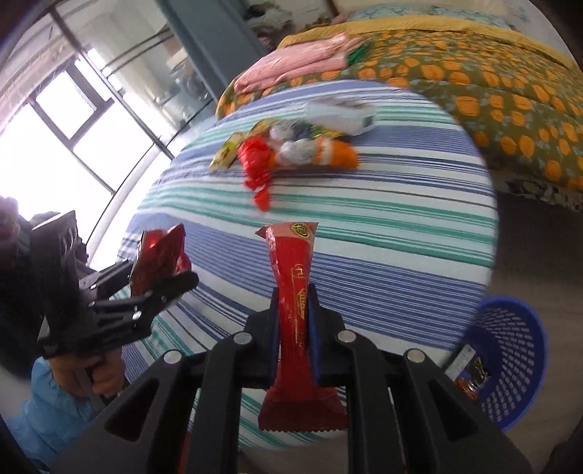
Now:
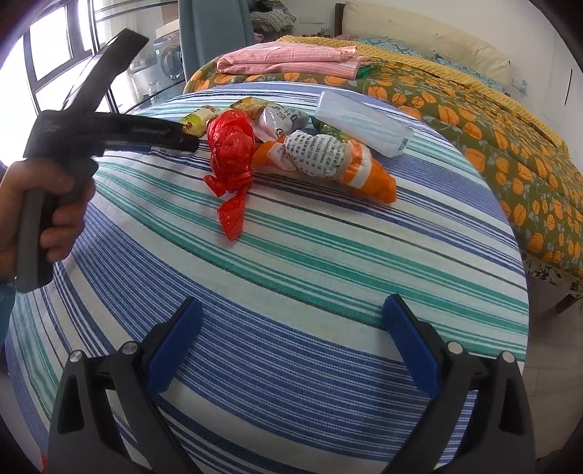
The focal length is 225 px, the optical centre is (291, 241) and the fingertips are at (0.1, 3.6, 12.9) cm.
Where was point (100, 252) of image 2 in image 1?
[194, 242]
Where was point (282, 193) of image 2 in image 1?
[290, 179]
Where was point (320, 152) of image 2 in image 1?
[299, 151]
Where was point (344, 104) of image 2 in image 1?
[321, 107]
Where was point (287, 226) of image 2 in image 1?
[293, 198]
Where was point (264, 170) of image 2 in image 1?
[275, 170]
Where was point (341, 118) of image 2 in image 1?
[321, 118]
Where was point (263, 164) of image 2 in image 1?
[273, 166]
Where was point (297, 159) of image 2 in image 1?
[289, 158]
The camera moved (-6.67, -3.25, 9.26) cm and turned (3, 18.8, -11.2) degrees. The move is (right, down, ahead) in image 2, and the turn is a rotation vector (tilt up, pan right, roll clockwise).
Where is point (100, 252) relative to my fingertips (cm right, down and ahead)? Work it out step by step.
Match in image 1: (194, 242)
Lens distortion: too large to triangulate
Depth: about 13.4 cm
Right of the camera: about -15.7 cm
Down from the camera: about 0.9 cm
From the fingertips = (right, down, depth) - fingertips = (-15.7, 0.9, 13.4) - (0.1, 3.6, 12.9) = (-15.8, -2.7, 0.5) cm
Would closing now pinch that exact spot? no
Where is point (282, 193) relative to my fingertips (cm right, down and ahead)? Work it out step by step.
Match in image 1: (290, 179)
Lens distortion: small
With the camera's turn undone = (290, 179) rotated by (-3, -18.8, 11.2) degrees = (226, 182)
Disparity in x = 226 - 282 = -56 px
Pixels from centre = 226 - 291 = -65 px
Depth = (focal length * move right - pixels from centre * move ahead) / disparity = (225 * (-6.67) - (-65) * 9.26) / (-56) = (-1500.75 - (-601.9)) / (-56) = -898.85 / (-56) = 16.1 cm
Right of the camera = (x - centre x) * depth / focal length = (282 - 291) * 16.1 / 225 = -0.6 cm
Down from the camera = (y - centre y) * depth / focal length = (193 - 241) * 16.1 / 225 = -3.4 cm
From the fingertips = (right, down, depth) - fingertips = (-0.6, -3.4, 16.1) - (0.1, 3.6, 12.9) = (-0.7, -7.0, 3.2) cm
Would closing now pinch that exact spot? no
